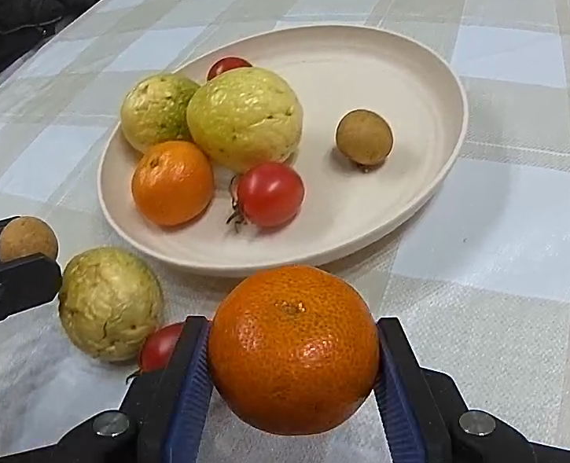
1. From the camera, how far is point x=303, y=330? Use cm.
10.2 centimeters
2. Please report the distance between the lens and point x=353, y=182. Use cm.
23.4 centimeters
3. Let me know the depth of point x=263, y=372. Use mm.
99 millimeters
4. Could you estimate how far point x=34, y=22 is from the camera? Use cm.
77.3 centimeters
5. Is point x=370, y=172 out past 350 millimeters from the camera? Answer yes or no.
no
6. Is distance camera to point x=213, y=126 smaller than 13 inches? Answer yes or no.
yes
